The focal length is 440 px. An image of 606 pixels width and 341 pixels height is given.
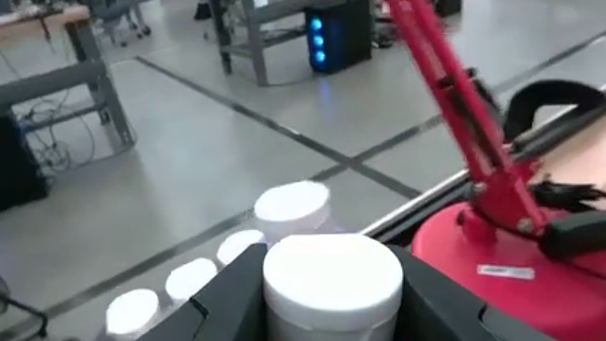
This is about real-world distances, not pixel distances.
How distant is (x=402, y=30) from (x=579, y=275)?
204 mm

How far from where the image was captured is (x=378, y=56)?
3649mm

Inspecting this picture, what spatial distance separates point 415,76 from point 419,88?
241mm

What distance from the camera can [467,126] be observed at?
306mm

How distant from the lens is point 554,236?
289mm

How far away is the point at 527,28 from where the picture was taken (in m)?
3.636

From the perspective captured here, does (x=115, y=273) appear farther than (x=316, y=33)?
No

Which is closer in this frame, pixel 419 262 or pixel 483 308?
pixel 483 308

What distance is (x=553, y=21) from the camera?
3.702 metres

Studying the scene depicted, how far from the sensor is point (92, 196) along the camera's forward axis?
7.541 ft

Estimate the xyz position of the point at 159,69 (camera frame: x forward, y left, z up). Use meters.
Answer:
(4.252, 1.381, 0.968)

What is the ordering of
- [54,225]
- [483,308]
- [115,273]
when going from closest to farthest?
[483,308]
[115,273]
[54,225]

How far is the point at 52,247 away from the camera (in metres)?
1.936

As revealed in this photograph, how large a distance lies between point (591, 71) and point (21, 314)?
3.211m

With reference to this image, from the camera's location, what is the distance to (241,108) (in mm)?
3095

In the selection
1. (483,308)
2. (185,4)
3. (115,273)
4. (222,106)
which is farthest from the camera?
(185,4)

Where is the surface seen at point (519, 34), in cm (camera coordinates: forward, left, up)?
(353.3, -165.8, 103.7)

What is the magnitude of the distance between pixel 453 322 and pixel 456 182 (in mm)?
377

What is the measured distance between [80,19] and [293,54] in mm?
1766

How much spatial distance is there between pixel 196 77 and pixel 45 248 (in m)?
2.272

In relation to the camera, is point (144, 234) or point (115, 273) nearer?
point (115, 273)

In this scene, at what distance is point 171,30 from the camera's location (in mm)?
5363

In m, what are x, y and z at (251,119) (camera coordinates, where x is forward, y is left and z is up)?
(2.902, 0.341, 0.326)
